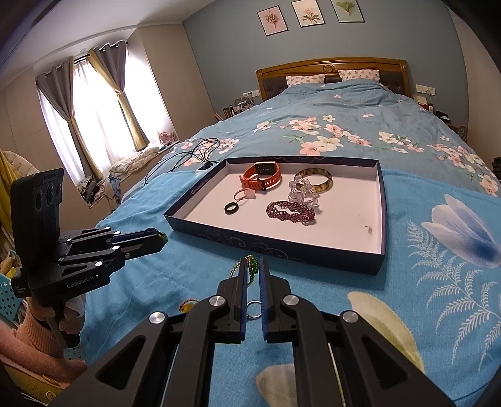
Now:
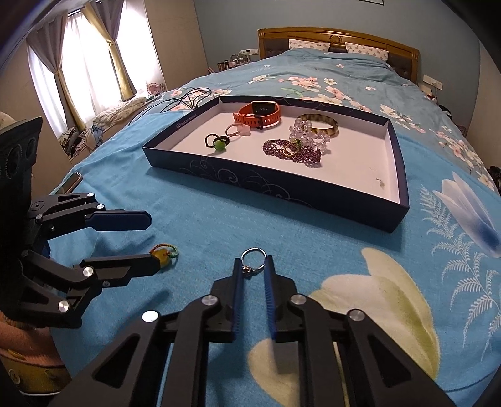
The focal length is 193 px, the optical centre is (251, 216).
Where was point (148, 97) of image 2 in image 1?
[161, 146]
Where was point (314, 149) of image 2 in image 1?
[309, 207]
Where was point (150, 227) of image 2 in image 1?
[178, 285]
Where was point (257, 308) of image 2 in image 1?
[263, 344]
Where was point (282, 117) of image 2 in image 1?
[282, 175]
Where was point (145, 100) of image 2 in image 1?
[158, 149]
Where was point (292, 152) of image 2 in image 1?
[291, 212]
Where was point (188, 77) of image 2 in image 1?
[196, 123]
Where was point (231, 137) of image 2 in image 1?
[239, 201]
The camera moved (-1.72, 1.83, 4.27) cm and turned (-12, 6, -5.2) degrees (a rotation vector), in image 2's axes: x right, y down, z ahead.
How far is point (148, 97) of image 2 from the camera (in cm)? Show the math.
In image 1: (161, 146)
Lens distortion: too large to triangulate
Depth by eye ≈ 183.7 cm
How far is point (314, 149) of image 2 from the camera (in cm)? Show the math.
In image 1: (309, 207)
Lens distortion: too large to triangulate
Depth by eye ≈ 19.7 cm
